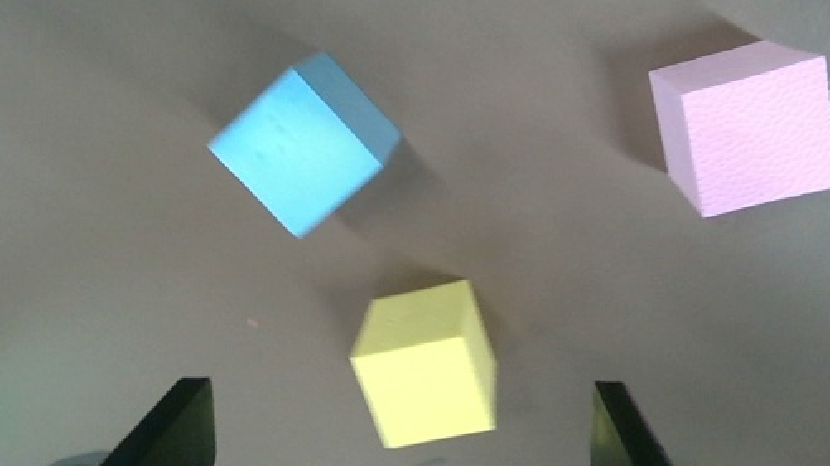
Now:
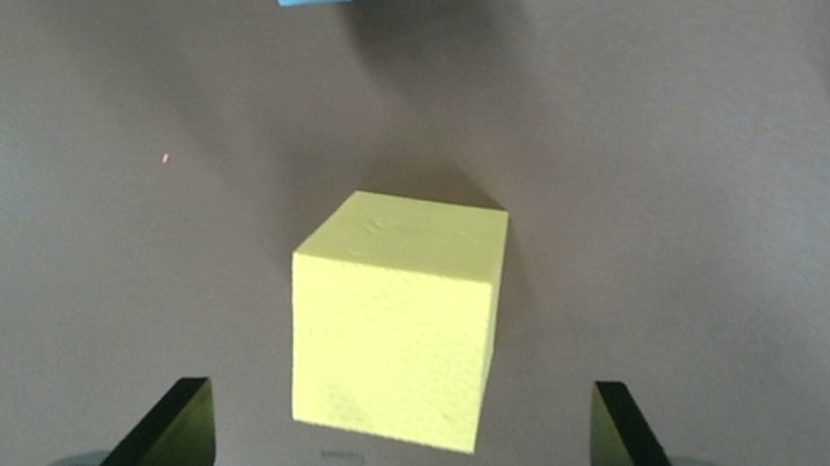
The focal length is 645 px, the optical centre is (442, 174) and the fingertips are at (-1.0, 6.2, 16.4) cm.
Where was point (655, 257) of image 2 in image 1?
[565, 273]
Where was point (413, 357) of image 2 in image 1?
[438, 389]
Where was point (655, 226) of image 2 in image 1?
[557, 256]
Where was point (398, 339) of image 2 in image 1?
[426, 383]
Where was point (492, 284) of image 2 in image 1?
[464, 334]
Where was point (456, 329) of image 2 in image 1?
[455, 366]
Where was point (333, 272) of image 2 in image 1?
[377, 360]
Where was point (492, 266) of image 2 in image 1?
[462, 322]
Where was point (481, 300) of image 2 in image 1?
[461, 347]
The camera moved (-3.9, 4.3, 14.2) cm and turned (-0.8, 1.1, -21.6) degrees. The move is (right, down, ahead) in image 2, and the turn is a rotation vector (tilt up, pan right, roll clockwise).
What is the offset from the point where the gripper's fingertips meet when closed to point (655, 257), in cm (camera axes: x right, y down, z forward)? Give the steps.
Match in image 1: (565, 273)
Lens distortion: small
With the camera's turn undone = (565, 273) rotated by (0.8, -1.1, 21.6) degrees = (509, 300)
Shift in x = 509 - 655 = -146 px
Pixels from centre = 509 - 442 = 67 px
Depth = (focal length × move right - pixels from centre × move ahead) / shift = (645 × (-3.9) - 67 × 14.2) / (-146) = (-2515.5 - 951.4) / (-146) = -3466.9 / (-146) = 23.7 cm
Right of the camera = (x - centre x) × depth / focal length = (655 - 442) × 23.7 / 645 = 7.8 cm
Down from the camera = (y - centre y) × depth / focal length = (257 - 174) × 23.7 / 645 = 3.0 cm
Offset = (right, down, depth) - fingertips = (7.8, 3.0, 23.7) - (-1.0, 6.2, 16.4) = (8.8, -3.2, 7.3) cm
Between the fingers? no
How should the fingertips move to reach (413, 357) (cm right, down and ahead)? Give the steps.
Match in image 1: (438, 389)
Lens distortion: small
With the camera's turn undone = (438, 389) rotated by (0.8, -1.1, 21.6) degrees = (349, 361)
Shift in x = 349 - 413 = -64 px
Pixels from centre = 349 - 442 = -93 px
Depth = (focal length × move right - pixels from centre × move ahead) / shift = (645 × (-3.9) - (-93) × 14.2) / (-64) = (-2515.5 - (-1320.6)) / (-64) = -1194.9 / (-64) = 18.7 cm
Right of the camera = (x - centre x) × depth / focal length = (413 - 442) × 18.7 / 645 = -0.8 cm
Down from the camera = (y - centre y) × depth / focal length = (357 - 174) × 18.7 / 645 = 5.3 cm
Offset = (right, down, depth) - fingertips = (-0.8, 5.3, 18.7) - (-1.0, 6.2, 16.4) = (0.2, -0.9, 2.3) cm
Between the fingers? no
